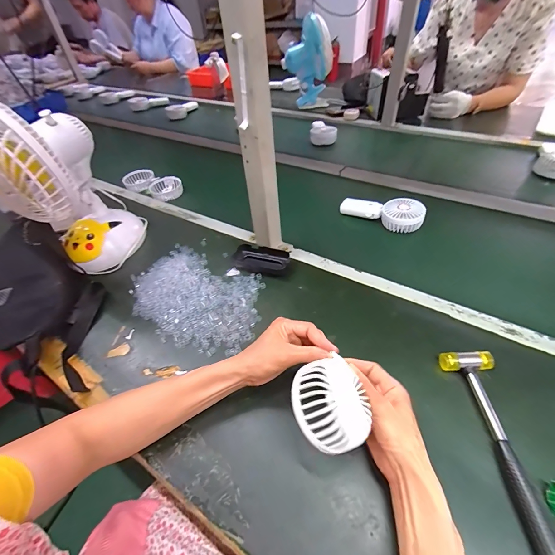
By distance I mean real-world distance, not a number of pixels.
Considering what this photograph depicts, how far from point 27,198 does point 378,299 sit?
606mm

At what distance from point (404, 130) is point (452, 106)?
198 millimetres

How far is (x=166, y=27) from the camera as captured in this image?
5.320 feet

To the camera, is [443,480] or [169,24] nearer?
[443,480]

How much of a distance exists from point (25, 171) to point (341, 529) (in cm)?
60.6

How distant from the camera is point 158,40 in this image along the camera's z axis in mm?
1757

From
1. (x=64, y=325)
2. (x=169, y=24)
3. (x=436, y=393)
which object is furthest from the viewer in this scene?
(x=169, y=24)

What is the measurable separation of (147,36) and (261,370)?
2.24 m

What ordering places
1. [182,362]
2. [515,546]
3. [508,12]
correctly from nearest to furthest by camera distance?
[515,546] → [182,362] → [508,12]

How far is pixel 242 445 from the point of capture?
1.247ft

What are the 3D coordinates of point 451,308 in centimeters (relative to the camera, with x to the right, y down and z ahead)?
(28.5, 5.1, 49.2)

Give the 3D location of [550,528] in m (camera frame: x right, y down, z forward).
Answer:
(0.268, 0.247, 0.295)

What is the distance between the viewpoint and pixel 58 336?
20.19 inches

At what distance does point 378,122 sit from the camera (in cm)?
107.1

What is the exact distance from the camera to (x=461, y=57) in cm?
109.8

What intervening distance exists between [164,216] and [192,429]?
1.715ft

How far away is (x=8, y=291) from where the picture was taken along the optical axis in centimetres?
52.2

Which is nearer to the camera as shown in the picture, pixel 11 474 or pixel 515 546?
pixel 11 474

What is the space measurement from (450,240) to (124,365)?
31.95 inches

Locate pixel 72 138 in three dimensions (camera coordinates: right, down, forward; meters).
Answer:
(-0.364, -0.247, 0.531)

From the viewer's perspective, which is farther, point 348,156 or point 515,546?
point 348,156

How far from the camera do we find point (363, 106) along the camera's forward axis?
3.825 feet

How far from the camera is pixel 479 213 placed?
747mm
